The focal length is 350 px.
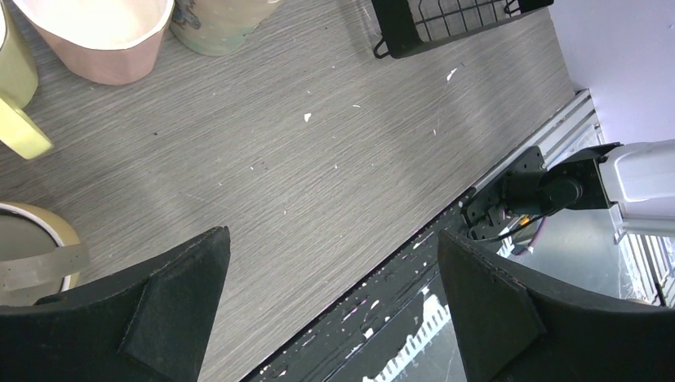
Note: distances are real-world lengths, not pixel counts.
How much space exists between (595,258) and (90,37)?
828mm

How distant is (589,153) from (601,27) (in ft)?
1.043

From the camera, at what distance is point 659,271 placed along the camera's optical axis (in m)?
0.800

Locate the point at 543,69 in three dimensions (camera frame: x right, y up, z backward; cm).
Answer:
(35.2, 20.7, -59.6)

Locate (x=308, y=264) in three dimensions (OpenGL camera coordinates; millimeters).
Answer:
(-31, -79, -379)

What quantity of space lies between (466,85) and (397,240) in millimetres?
246

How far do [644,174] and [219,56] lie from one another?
0.452 m

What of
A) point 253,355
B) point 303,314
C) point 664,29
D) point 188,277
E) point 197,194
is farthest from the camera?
point 664,29

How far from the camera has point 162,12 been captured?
0.712 feet

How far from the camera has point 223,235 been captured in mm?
142

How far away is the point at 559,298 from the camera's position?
7.3cm

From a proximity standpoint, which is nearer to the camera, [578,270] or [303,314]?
[303,314]

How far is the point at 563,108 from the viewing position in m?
0.623

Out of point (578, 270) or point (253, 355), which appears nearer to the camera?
point (253, 355)

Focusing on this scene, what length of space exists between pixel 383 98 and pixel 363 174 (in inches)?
3.83

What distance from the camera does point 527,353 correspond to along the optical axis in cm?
7.9

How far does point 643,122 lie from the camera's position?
0.620 m

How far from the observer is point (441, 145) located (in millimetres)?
476

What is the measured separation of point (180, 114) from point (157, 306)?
10.53 inches

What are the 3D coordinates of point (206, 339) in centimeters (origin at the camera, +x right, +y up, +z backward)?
(-4.6, -5.3, -12.4)

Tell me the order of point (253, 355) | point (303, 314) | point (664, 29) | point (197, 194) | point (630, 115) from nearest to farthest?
point (197, 194) < point (253, 355) < point (303, 314) < point (664, 29) < point (630, 115)

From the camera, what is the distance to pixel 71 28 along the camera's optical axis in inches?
10.50

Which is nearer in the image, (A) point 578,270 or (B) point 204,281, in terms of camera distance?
(B) point 204,281
